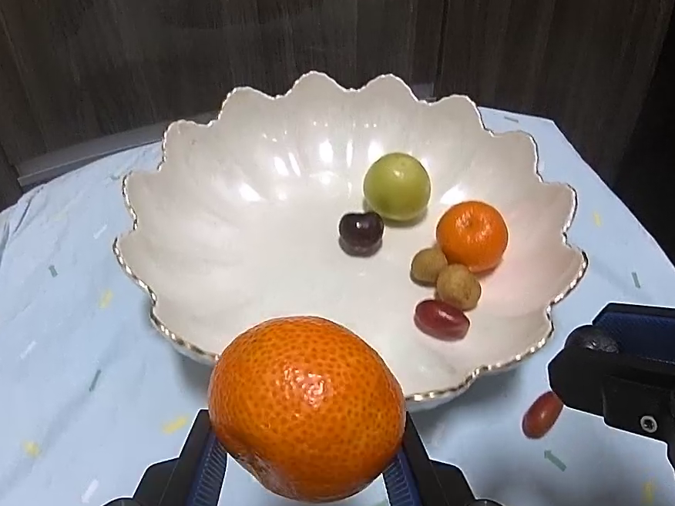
In the picture, would the white scalloped bowl at pixel <232, 212> be moved right or left to get to the green fruit at pixel <395, 186>? -> Right.
On screen, must the large orange mandarin at pixel <307, 408> move down or up to reach the small mandarin at pixel <472, 236>? -> Up.
Toward which side of the image, left or right, must the cloth at pixel <55, 381> move to be horizontally centred? -> Right.
To get the cloth at pixel <55, 381> to the white scalloped bowl at pixel <232, 212>, which way does it have to go in the frame: down or up? -> Up.
The location of the white scalloped bowl at pixel <232, 212>: how do I move the dark cherry at pixel <361, 232> there, using the camera's left/right, up/down and forward/back? Report lengths in m. -> Left 0.090 meters / up 0.021 meters / forward 0.036 meters.
In the camera image, is the green fruit at pixel <395, 186> up or down from the large orange mandarin at pixel <307, 408>? -> Up.
For a robot that picked up the cloth at pixel <55, 381>, which way would it carry it to reach the large orange mandarin at pixel <307, 408>, left or right in the frame? -> Right.
